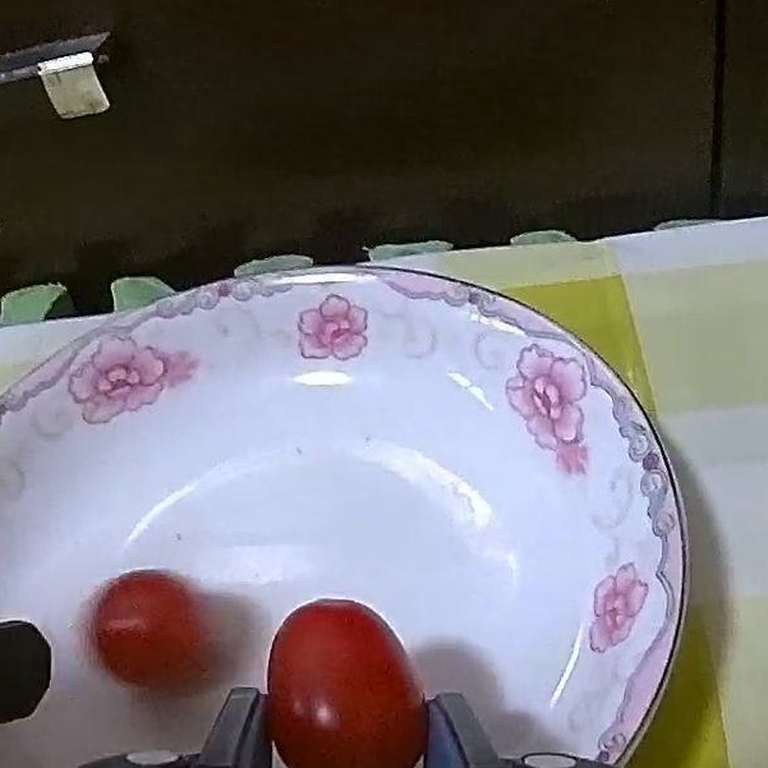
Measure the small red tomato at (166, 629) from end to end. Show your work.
True span ≈ 2.9 cm
Opposite edges: (88, 648), (214, 618)
Apparent span = sqrt((214 - 88)^2 + (648 - 618)^2) = 130 px
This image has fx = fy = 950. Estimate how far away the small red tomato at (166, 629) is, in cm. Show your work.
Depth = focal length * true span / apparent span = 950 * 2.9 / 130 = 21.2 cm
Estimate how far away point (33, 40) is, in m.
0.27
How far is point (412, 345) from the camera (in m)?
0.24
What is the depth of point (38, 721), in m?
0.21
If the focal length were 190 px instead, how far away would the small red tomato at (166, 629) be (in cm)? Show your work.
Depth = focal length * true span / apparent span = 190 * 2.9 / 130 = 4.2 cm
